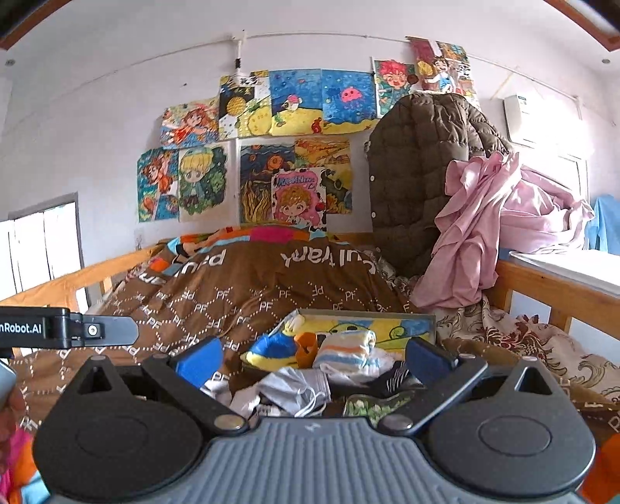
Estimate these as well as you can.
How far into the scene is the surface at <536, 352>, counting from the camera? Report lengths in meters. Somewhere near 0.323 meters.
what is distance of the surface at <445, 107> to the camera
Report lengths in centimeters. Depth: 81.3 centimeters.
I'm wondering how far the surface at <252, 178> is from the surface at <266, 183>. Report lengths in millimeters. I get 72 millimeters.
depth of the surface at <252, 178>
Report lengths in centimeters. 129.8 centimeters or so.
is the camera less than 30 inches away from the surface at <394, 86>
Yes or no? no
